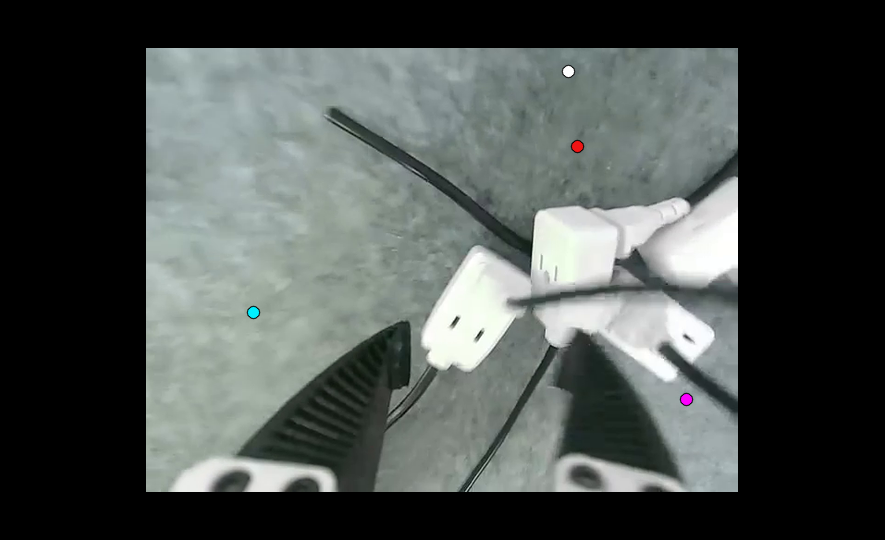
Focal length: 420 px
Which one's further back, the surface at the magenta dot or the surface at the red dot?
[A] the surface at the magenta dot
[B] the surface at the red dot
A
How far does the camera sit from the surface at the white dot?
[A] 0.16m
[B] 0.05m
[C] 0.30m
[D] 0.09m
A
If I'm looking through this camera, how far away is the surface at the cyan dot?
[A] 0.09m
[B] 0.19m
B
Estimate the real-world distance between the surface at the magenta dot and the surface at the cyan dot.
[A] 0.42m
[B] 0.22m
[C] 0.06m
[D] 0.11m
B
